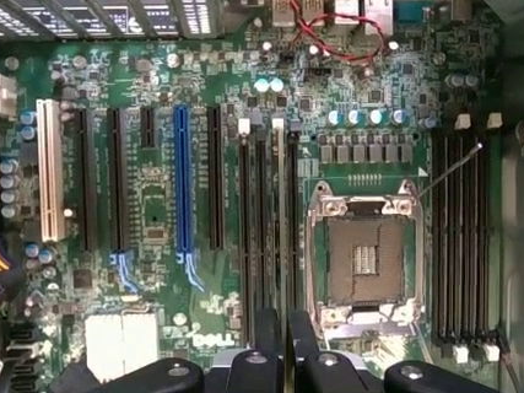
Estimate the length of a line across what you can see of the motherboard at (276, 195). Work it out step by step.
Real size ≈ 31.9 cm
Endpoints: (1, 200), (498, 191)
Size in pixels = sqrt((498 - 1)^2 + (200 - 191)^2) = 497 px
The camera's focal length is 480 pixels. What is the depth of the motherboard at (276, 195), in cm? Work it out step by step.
Distance = focal length * real size / size in pixels = 480 * 31.9 / 497 = 30.8 cm
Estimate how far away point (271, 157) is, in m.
0.31
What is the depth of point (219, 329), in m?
0.32
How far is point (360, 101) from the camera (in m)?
0.31
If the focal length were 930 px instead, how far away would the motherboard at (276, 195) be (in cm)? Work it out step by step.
Distance = focal length * real size / size in pixels = 930 * 31.9 / 497 = 59.7 cm
